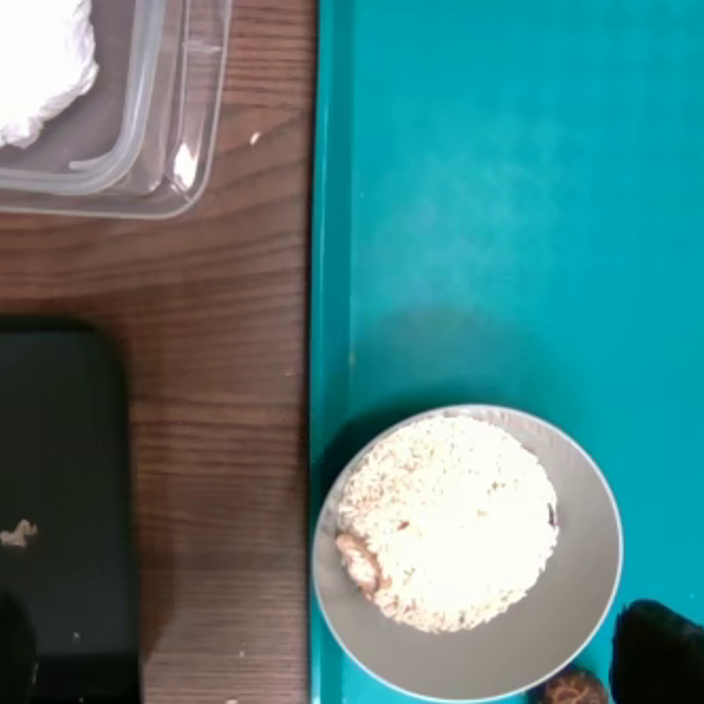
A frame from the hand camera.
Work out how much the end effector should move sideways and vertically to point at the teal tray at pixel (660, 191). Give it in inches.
5.6 in right / 0.7 in up
